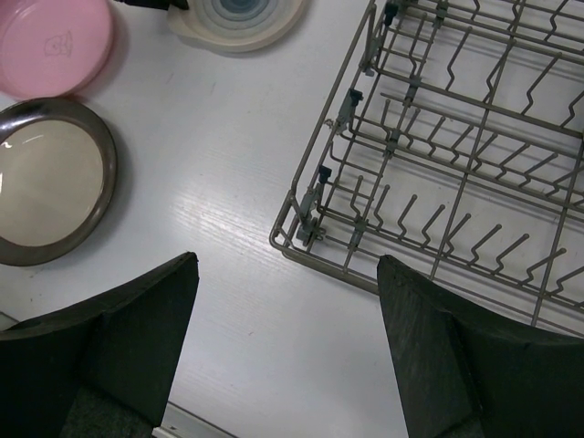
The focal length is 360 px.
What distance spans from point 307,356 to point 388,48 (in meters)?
0.399

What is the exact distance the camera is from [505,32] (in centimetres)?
44.0

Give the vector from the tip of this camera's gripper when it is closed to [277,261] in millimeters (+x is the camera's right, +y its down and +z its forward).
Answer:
(-21, 35, 284)

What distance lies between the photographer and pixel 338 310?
415 mm

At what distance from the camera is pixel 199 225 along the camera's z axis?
0.450 metres

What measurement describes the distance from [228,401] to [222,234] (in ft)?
0.632

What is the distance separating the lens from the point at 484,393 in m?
0.063

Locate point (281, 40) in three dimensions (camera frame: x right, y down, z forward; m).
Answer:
(-0.025, -0.242, 0.491)

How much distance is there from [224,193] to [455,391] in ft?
1.338

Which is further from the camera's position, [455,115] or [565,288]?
[455,115]

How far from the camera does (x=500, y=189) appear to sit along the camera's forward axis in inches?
16.37

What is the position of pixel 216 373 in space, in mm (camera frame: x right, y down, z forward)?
(-97, 183, 414)

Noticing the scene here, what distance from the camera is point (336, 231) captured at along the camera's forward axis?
0.430 m

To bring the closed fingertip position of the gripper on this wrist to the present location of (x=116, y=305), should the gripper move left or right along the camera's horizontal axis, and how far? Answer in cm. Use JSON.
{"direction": "left", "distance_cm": 4.0}

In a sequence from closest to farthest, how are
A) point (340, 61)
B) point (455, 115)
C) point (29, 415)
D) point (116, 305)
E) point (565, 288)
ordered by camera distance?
point (29, 415) → point (116, 305) → point (565, 288) → point (455, 115) → point (340, 61)

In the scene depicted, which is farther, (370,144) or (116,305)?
(370,144)

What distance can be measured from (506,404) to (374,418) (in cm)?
38.5

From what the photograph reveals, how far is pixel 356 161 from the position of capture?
1.469 feet

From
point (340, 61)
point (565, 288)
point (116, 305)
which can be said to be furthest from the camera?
point (340, 61)

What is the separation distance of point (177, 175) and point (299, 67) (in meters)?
0.217

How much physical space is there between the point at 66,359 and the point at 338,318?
0.369m

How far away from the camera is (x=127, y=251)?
1.483 feet

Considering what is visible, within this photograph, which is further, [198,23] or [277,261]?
[198,23]

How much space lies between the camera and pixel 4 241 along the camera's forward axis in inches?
17.74

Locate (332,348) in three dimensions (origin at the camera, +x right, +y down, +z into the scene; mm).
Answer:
(37, 150, 408)

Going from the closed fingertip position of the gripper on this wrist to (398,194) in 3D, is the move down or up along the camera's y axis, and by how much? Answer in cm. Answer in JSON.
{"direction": "up", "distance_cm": 4.5}

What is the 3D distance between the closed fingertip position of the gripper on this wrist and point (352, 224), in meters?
0.270
